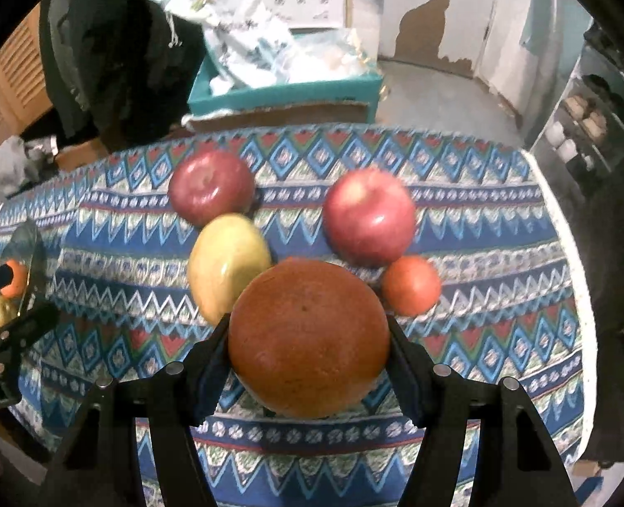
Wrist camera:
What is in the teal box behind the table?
Clear plastic bags or wrapping
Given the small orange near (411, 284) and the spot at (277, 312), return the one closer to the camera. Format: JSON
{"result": "spot at (277, 312)"}
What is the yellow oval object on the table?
A mango
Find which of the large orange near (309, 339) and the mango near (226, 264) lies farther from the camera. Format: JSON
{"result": "mango"}
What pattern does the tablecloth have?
It has rows of diamonds, zigzags and stripes.
